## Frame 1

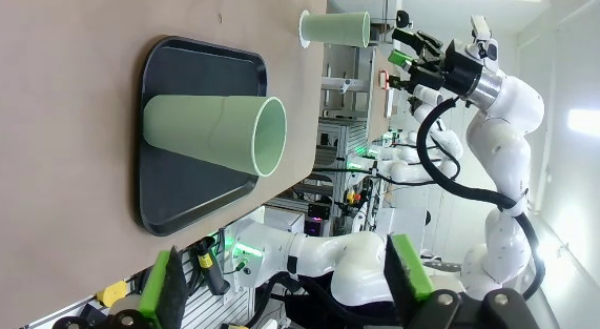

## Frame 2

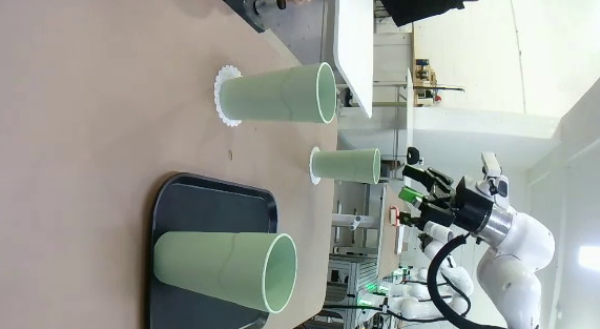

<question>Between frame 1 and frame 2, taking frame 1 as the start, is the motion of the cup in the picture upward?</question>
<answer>no</answer>
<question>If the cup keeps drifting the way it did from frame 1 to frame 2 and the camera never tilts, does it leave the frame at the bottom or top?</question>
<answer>bottom</answer>
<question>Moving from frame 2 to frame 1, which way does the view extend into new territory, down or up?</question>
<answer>down</answer>
